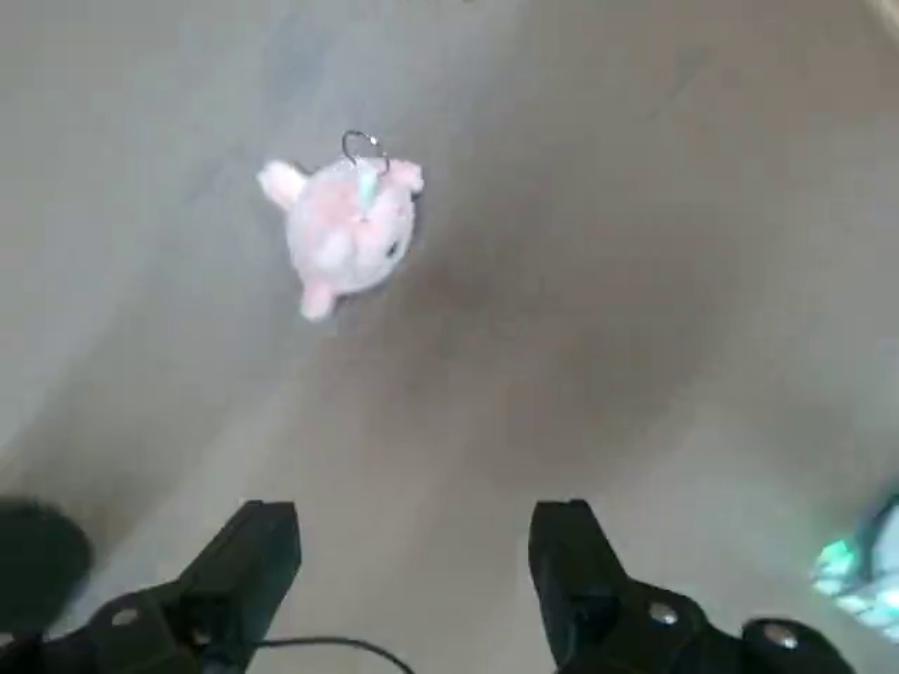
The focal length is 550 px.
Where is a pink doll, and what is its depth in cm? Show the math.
Location: (351, 211)
Endpoints: (288, 241), (412, 200)
Span in pixels = √((412 − 288)² + (241 − 200)²) = 131 px
Actual span ≈ 7.1 cm
Distance = focal length × actual span / span in pixels = 550 × 7.1 / 131 = 29.8 cm
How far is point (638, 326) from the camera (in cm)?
40.9
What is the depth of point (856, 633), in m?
0.540
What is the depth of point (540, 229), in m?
0.377
